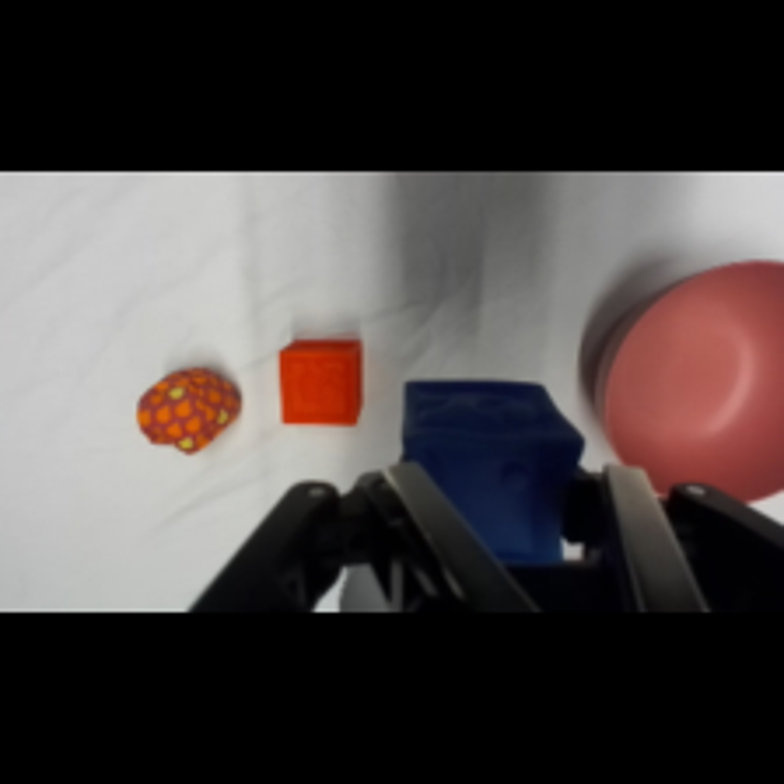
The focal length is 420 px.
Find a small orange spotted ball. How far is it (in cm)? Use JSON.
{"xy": [190, 411], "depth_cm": 31.5}
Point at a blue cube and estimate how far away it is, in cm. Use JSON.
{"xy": [495, 470], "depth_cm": 12.6}
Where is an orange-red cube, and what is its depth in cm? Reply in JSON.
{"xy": [323, 379], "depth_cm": 31.0}
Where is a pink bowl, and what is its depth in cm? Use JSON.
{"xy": [701, 372], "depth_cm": 34.7}
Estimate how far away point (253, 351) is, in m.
0.356
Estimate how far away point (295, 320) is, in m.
0.348
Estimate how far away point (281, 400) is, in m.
0.314
